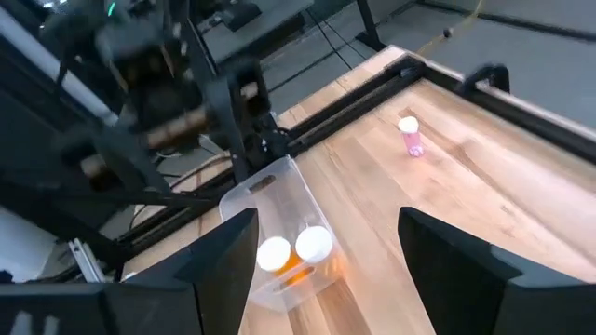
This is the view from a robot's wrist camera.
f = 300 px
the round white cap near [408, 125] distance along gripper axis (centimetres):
34.6
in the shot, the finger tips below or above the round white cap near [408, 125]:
below
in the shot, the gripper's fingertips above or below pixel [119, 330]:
above
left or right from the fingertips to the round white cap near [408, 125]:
right
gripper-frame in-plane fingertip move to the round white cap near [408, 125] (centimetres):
right by 14.4, then down by 4.3
